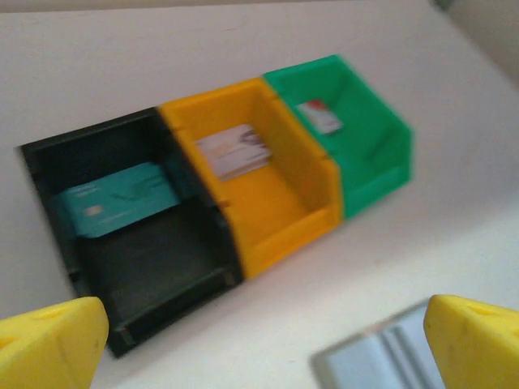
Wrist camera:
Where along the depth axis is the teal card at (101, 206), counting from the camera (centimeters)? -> Roughly 31.1cm.
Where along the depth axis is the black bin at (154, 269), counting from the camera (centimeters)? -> Roughly 30.1cm.
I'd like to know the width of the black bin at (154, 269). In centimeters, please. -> Roughly 11.7cm.
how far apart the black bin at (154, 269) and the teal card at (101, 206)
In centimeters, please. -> Roughly 8.2cm.
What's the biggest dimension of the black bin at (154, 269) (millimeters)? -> Roughly 182mm.
